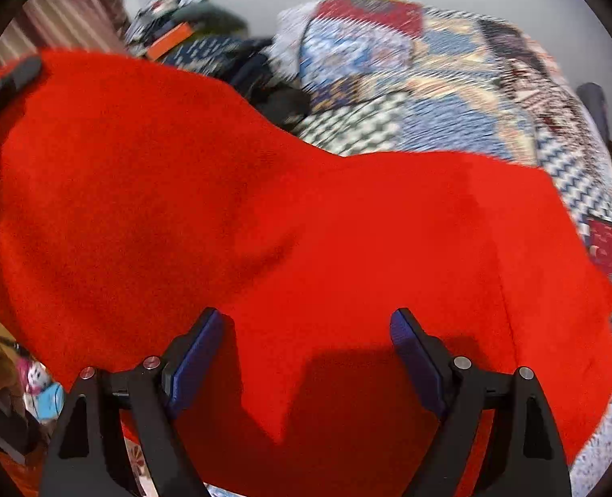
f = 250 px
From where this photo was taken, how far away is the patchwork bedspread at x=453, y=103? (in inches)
8 inches
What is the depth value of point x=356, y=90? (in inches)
11 inches
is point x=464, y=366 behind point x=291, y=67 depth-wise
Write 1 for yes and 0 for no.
0
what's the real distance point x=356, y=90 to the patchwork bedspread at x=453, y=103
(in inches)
5 inches
